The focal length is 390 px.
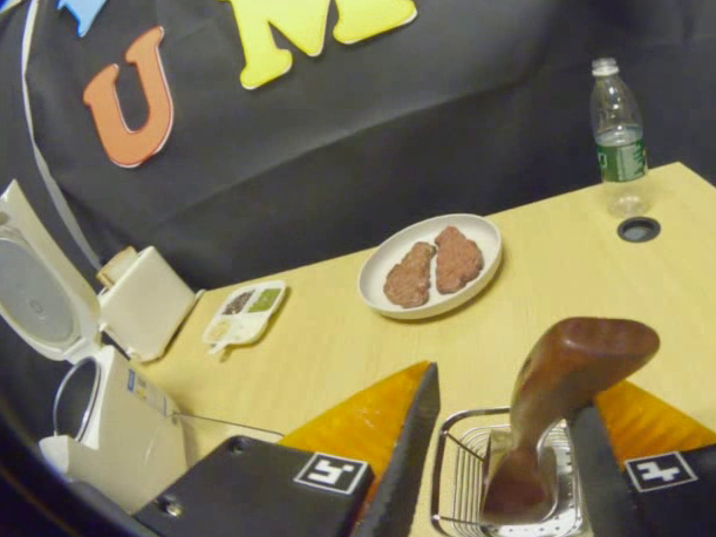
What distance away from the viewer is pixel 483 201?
0.630 meters

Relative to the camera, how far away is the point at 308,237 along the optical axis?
2.485ft

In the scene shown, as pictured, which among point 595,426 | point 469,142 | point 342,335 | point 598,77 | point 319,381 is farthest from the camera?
point 469,142

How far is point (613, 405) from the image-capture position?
0.094m

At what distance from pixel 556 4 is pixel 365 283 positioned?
57.8cm

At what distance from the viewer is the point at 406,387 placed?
0.430 ft

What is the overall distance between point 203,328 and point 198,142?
40.9 centimetres

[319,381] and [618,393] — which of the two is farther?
[319,381]

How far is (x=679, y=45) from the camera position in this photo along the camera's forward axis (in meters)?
0.349

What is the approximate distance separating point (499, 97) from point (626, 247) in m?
0.354

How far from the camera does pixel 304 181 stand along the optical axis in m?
0.693

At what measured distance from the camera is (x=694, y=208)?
0.312 meters

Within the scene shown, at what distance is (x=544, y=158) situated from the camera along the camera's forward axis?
0.555 metres

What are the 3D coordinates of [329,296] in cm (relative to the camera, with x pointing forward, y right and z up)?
(57.7, -4.5, -4.8)

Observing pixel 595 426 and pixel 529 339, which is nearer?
pixel 595 426

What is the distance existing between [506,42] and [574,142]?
0.230 meters

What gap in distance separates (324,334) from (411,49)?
1.671 feet

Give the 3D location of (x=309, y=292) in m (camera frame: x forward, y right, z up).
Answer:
(0.613, -0.080, -0.045)

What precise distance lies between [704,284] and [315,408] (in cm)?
42.6

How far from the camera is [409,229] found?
0.567 m

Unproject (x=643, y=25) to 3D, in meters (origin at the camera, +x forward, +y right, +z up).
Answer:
(0.357, 0.428, 0.457)

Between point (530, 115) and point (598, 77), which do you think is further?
point (530, 115)

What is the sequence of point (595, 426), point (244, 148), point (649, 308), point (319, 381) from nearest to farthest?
point (595, 426) < point (649, 308) < point (319, 381) < point (244, 148)
